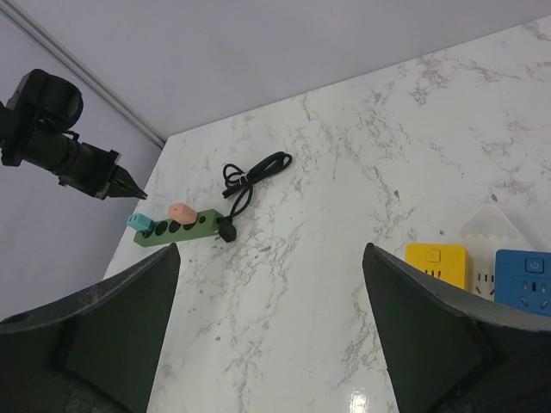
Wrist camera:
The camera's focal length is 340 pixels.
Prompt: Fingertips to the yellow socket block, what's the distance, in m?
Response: Around 0.261 m.

